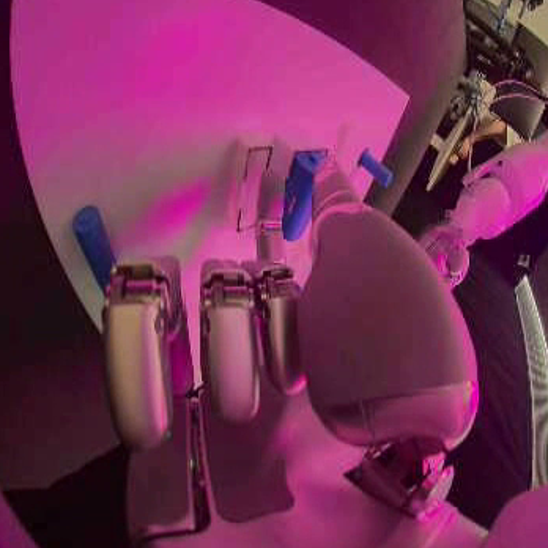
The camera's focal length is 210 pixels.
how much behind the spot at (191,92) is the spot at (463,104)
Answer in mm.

813 mm

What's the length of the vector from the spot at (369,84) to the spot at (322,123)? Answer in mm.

71 mm

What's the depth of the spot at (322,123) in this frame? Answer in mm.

156 mm

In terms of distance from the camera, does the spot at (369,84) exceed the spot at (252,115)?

Yes

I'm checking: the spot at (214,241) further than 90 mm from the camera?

Yes

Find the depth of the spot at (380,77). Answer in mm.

162 mm

